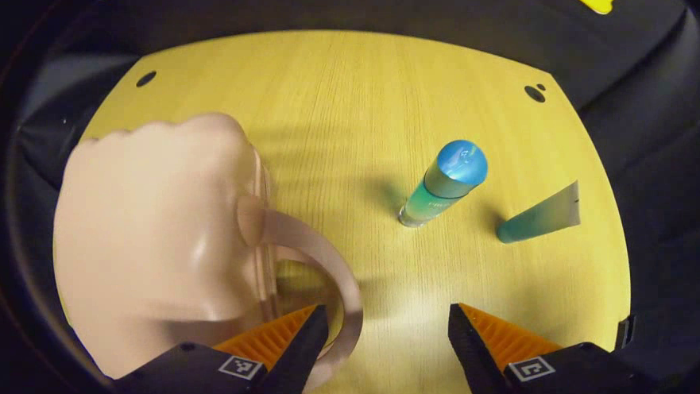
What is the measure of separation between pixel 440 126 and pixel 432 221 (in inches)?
5.92

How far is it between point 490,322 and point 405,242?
0.164 meters

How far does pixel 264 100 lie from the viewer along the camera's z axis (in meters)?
0.318

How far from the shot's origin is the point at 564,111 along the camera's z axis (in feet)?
1.166

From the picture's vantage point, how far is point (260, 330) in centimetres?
10.5

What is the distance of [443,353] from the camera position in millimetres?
216

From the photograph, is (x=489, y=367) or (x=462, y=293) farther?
(x=462, y=293)

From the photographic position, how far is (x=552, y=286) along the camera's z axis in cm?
23.7

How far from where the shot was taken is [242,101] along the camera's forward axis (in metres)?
0.317

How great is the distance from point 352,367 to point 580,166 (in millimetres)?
494

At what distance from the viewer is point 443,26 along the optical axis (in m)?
0.366

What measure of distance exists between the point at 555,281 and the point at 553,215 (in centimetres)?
14.7

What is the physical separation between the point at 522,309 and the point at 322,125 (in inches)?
14.25

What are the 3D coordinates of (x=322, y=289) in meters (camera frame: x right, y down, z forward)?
(-0.032, 0.109, 0.250)

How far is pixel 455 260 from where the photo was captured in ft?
0.835

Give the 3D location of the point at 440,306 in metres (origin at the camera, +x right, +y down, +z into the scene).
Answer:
(0.092, 0.134, 0.237)

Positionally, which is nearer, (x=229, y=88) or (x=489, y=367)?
(x=489, y=367)

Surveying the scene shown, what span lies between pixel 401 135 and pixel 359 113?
66 millimetres

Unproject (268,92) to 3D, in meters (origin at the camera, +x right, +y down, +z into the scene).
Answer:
(-0.121, -0.166, 0.323)

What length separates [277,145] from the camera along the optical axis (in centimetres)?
29.5
